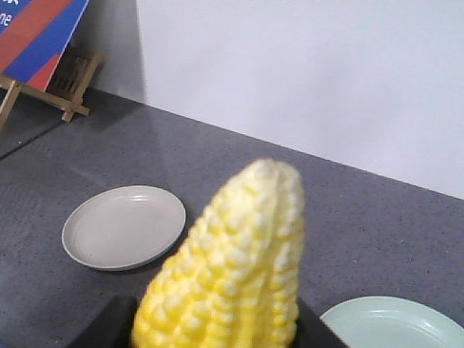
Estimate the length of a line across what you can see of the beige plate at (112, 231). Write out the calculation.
Actual span: about 20.7 cm
Opposite edges: (64, 248), (185, 208)
Span in the image = sqrt((185 - 64)^2 + (248 - 208)^2) = 127 px
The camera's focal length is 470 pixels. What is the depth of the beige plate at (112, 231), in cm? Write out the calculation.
Distance from the camera = focal length * actual span / span in the image = 470 * 20.7 / 127 = 76.6 cm
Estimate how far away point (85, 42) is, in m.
1.21
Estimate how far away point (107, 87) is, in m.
1.25
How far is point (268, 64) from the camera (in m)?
0.88
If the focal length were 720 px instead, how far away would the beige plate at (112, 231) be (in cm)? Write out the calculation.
Distance from the camera = focal length * actual span / span in the image = 720 * 20.7 / 127 = 117.4 cm
